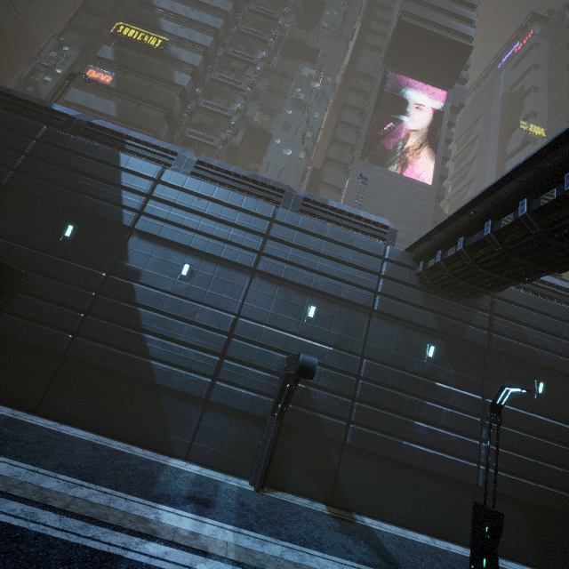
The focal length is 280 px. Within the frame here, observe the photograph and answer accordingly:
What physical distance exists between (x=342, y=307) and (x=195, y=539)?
32.3ft

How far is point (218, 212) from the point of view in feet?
45.9

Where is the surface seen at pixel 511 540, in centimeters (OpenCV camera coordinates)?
(943, 1061, 1181)

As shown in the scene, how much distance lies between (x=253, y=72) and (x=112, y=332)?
103ft

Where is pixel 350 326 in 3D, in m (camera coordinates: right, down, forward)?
(3.14, 2.00, 13.47)

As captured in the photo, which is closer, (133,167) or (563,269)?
(563,269)

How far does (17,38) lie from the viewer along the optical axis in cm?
3531

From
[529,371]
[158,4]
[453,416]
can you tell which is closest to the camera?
[453,416]

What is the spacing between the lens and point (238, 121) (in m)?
29.2

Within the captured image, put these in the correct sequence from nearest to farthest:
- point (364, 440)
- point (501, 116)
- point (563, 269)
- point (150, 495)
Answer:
point (150, 495), point (563, 269), point (364, 440), point (501, 116)

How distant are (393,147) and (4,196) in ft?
171

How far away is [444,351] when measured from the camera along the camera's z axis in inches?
541

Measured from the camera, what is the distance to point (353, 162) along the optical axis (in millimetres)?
30500

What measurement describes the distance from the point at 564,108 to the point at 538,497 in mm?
60202

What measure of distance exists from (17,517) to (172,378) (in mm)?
6154

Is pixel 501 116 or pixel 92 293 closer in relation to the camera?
pixel 92 293

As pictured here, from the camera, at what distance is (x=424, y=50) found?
3344cm

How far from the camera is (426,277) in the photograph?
13.6 meters

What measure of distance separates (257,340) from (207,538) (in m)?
6.78

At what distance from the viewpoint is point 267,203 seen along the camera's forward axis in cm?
1505

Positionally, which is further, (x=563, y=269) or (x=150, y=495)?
(x=563, y=269)

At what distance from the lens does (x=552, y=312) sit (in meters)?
14.9

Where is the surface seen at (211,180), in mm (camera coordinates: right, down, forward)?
(-3899, -5554, 15125)
